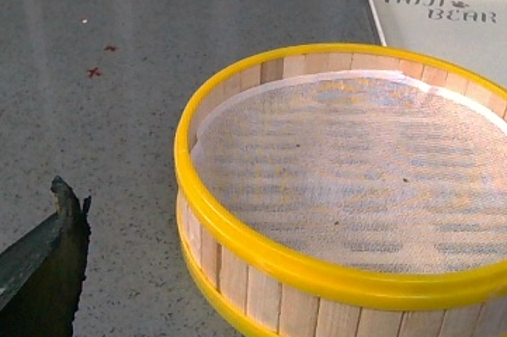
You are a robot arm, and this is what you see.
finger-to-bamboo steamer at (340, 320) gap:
6 in
